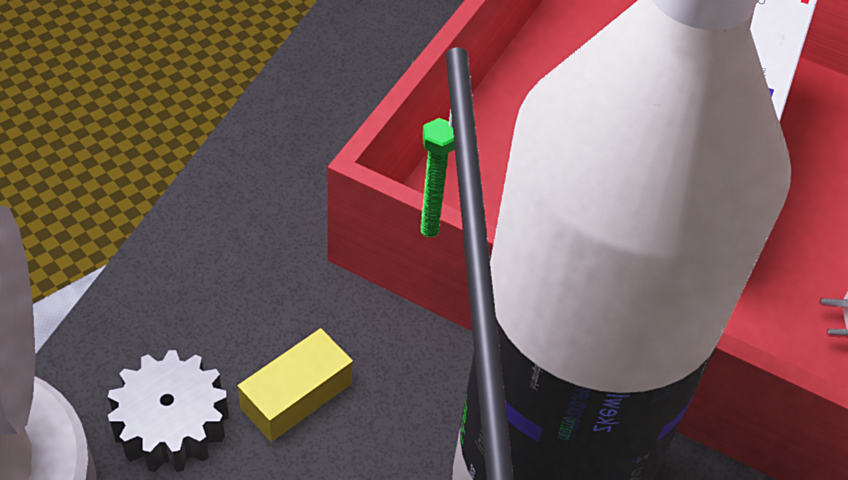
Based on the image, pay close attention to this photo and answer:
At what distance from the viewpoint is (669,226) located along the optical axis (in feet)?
1.137

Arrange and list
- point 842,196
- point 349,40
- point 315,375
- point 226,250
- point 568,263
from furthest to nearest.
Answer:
point 349,40 > point 842,196 > point 226,250 > point 315,375 > point 568,263

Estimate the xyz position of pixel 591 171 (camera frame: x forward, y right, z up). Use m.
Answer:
(0.348, 0.049, 0.020)

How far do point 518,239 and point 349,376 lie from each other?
0.702 feet

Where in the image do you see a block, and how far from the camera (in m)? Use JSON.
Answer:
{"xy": [295, 384], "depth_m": 0.559}

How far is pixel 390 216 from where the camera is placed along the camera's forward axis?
575mm

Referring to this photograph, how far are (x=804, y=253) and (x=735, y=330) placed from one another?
0.071 m

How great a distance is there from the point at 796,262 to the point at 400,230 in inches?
8.89

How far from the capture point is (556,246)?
1.205 ft

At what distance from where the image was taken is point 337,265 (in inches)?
24.79

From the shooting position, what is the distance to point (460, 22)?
25.30 inches

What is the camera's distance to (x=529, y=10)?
0.749 metres

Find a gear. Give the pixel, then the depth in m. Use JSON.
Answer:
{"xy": [168, 411], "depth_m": 0.547}

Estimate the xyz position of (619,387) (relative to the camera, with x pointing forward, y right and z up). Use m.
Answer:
(0.409, 0.067, -0.051)

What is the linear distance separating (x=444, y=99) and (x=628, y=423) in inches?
11.19

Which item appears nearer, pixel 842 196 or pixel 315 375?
pixel 315 375

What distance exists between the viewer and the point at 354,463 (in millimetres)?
559

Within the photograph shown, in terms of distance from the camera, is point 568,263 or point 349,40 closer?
point 568,263

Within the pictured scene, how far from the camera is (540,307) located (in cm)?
39.3
